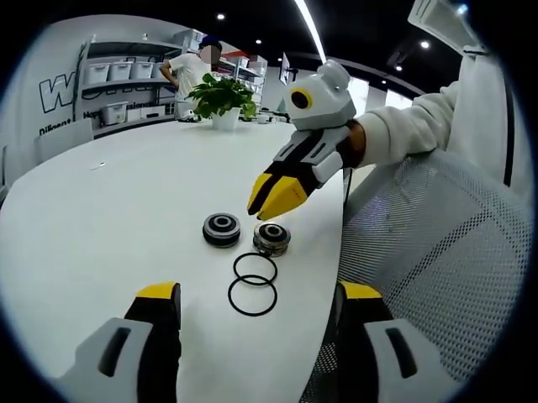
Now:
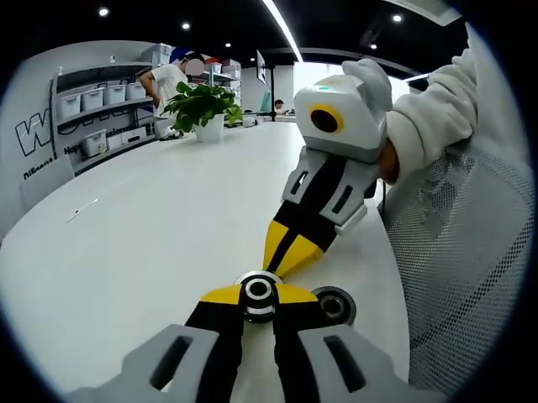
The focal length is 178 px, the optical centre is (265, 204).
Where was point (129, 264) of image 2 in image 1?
[147, 196]
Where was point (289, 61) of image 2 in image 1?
[314, 68]
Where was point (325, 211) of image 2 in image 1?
moved
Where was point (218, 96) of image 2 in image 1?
[238, 92]
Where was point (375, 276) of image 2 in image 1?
[318, 233]
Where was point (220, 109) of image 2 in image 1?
[238, 103]
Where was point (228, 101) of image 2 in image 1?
[246, 97]
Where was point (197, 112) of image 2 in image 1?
[217, 103]
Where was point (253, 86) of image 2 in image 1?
[274, 87]
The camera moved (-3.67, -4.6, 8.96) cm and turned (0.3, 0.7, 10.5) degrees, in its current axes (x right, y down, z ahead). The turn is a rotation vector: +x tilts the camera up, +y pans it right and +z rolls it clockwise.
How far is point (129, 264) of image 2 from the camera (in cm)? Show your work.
In image 1: (147, 196)
Lens distortion: too large to triangulate
Estimated depth ≈ 15.3 cm
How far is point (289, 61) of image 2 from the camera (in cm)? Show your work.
In image 1: (314, 68)
Lens distortion: too large to triangulate
Estimated depth ≈ 409.8 cm
